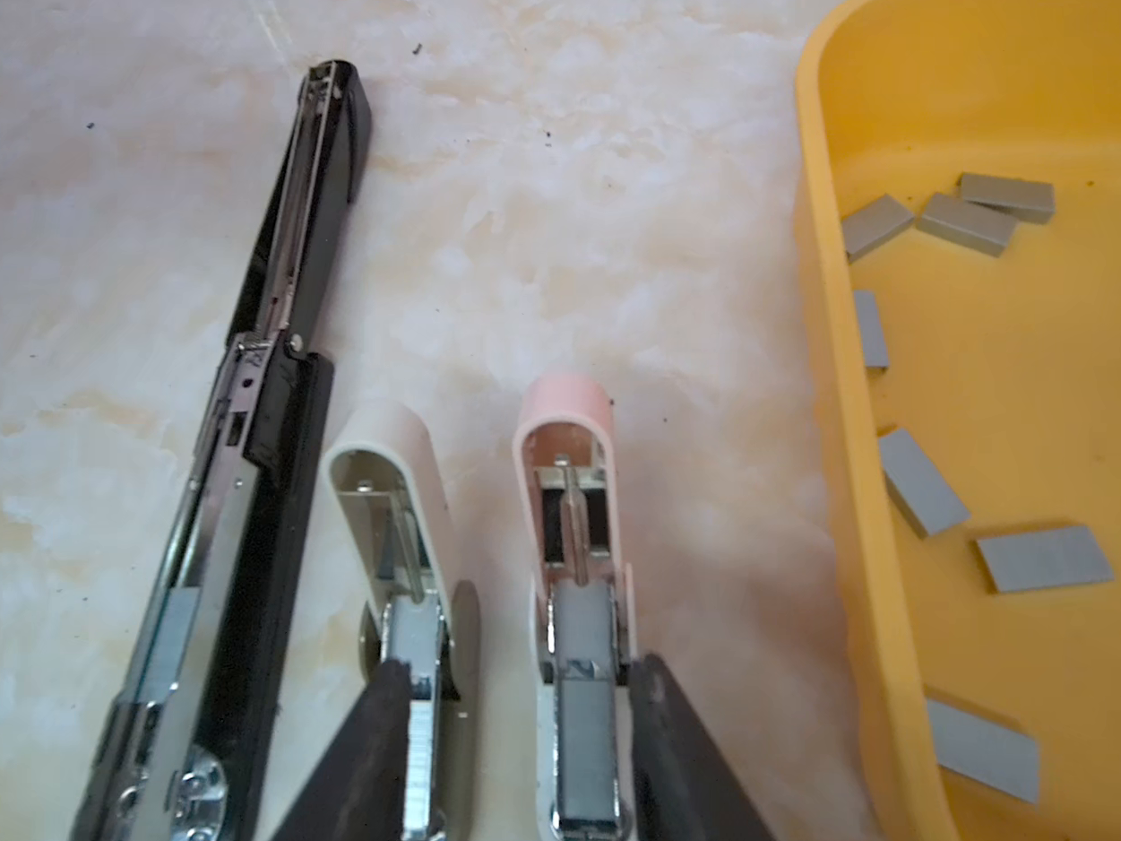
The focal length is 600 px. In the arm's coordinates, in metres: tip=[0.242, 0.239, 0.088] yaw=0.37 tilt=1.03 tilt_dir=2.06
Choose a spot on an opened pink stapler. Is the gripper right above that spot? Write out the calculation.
Opened pink stapler: at (575, 516)
Spot straight below the gripper: (559, 708)
Gap right in the image ≈ 0.009 m
Gap up in the image ≈ 0.037 m
Image right, in the arm's axes = (cos(yaw), sin(yaw)) = (cos(0.37), sin(0.37)) = (0.932, 0.362)
Image up, in the arm's axes = (-sin(yaw), cos(yaw)) = (-0.362, 0.932)
Move = gap right × image right + gap up × image up = 0.009 × (0.932, 0.362) + 0.037 × (-0.362, 0.932) = (-0.005, 0.038) m
New position = tip + move = (0.242, 0.239) + (-0.005, 0.038) = (0.237, 0.277) m
Length of the move = √((-0.005)² + 0.038²) = 0.038 m
Lined up (within 0.02 m)? 0.038 ≥ 0.02, so no
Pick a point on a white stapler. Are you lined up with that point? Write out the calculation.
White stapler: at (403, 516)
Spot straight below the gripper: (559, 708)
Gap right in the image ≈ -0.032 m
Gap up in the image ≈ 0.037 m
Image right, in the arm's axes = (cos(yaw), sin(yaw)) = (cos(0.37), sin(0.37)) = (0.932, 0.362)
Image up, in the arm's axes = (-sin(yaw), cos(yaw)) = (-0.362, 0.932)
Move = gap right × image right + gap up × image up = -0.032 × (0.932, 0.362) + 0.037 × (-0.362, 0.932) = (-0.043, 0.023) m
New position = tip + move = (0.242, 0.239) + (-0.043, 0.023) = (0.199, 0.262) m
Length of the move = √((-0.043)² + 0.023²) = 0.049 m
Lined up (within 0.02 m)? 0.049 ≥ 0.02, so no
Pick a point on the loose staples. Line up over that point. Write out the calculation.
Loose staples: at (1046, 557)
Spot straight below the gripper: (559, 708)
Gap right in the image ≈ 0.126 m
Gap up in the image ≈ 0.031 m
Image right, in the arm's axes = (cos(yaw), sin(yaw)) = (cos(0.37), sin(0.37)) = (0.932, 0.362)
Image up, in the arm's axes = (-sin(yaw), cos(yaw)) = (-0.362, 0.932)
Move = gap right × image right + gap up × image up = 0.126 × (0.932, 0.362) + 0.031 × (-0.362, 0.932) = (0.106, 0.075) m
New position = tip + move = (0.242, 0.239) + (0.106, 0.075) = (0.348, 0.314) m
Length of the move = √(0.106² + 0.075²) = 0.130 m
Already lined up (within 0.02 m)? 0.130 ≥ 0.02, so no
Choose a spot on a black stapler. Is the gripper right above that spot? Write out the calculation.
Black stapler: at (273, 413)
Spot straight below the gripper: (559, 708)
Gap right in the image ≈ -0.091 m
Gap up in the image ≈ 0.080 m
Image right, in the arm's axes = (cos(yaw), sin(yaw)) = (cos(0.37), sin(0.37)) = (0.932, 0.362)
Image up, in the arm's axes = (-sin(yaw), cos(yaw)) = (-0.362, 0.932)
Move = gap right × image right + gap up × image up = -0.091 × (0.932, 0.362) + 0.080 × (-0.362, 0.932) = (-0.114, 0.042) m
New position = tip + move = (0.242, 0.239) + (-0.114, 0.042) = (0.128, 0.281) m
Length of the move = √((-0.114)² + 0.042²) = 0.121 m
Lined up (within 0.02 m)? 0.121 ≥ 0.02, so no
